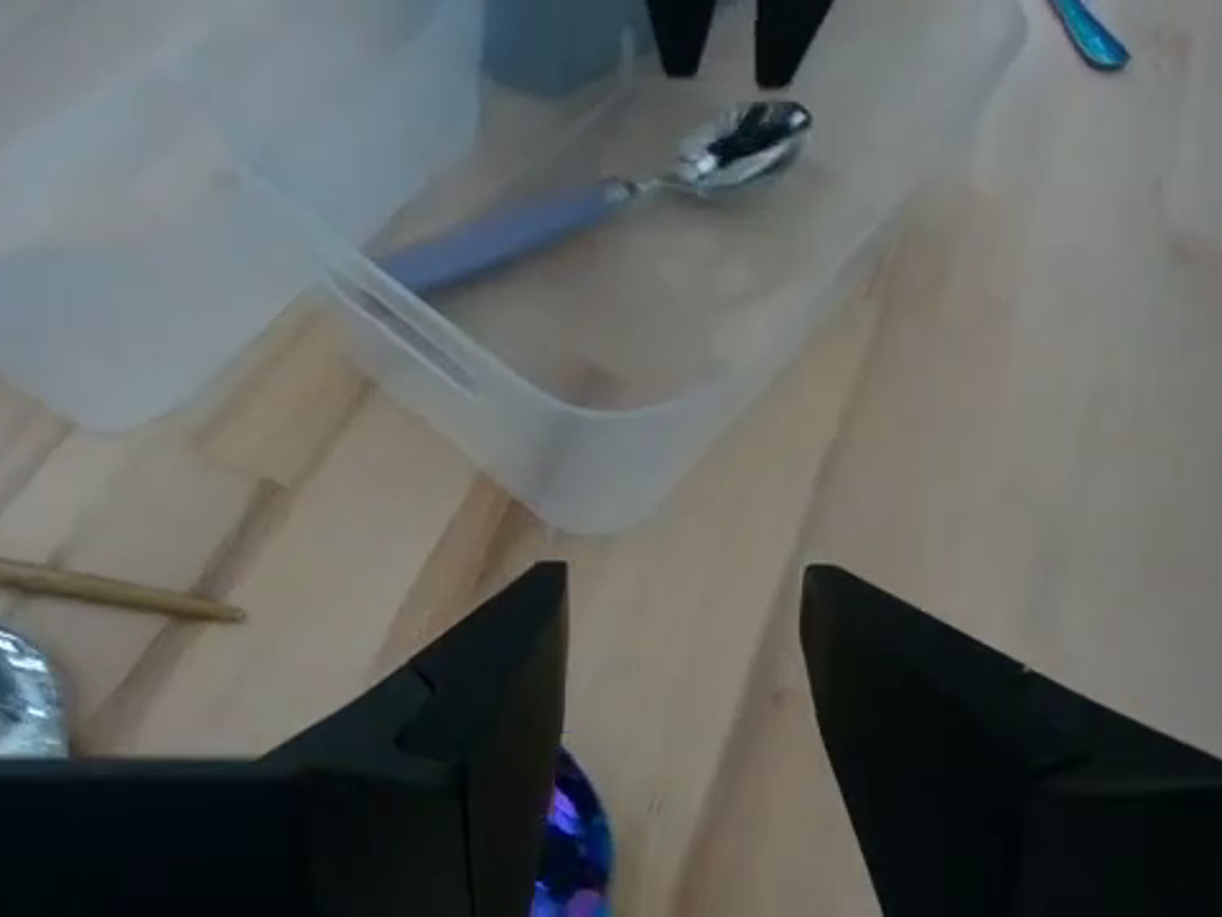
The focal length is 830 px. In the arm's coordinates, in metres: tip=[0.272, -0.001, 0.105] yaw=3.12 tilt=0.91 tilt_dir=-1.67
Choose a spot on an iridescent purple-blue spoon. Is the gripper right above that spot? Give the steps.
Iridescent purple-blue spoon: at (568, 829)
Going straight down, the gripper lands at: (618, 779)
Gap right in the image ≈ -0.013 m
Gap up in the image ≈ -0.014 m
Image right, in the arm's axes = (cos(yaw), sin(yaw)) = (cos(3.12), sin(3.12)) = (-1.000, 0.022)
Image up, in the arm's axes = (-sin(yaw), cos(yaw)) = (-0.022, -1.000)
Move = gap right × image right + gap up × image up = -0.013 × (-1.000, 0.022) + (-0.014) × (-0.022, -1.000) = (0.013, 0.014) m
New position = tip + move = (0.272, -0.001) + (0.013, 0.014) = (0.285, 0.013) m
Distance to move = √(0.013² + 0.014²) = 0.019 m
Lined up (within 0.02 m)? 0.019 < 0.02, so yes
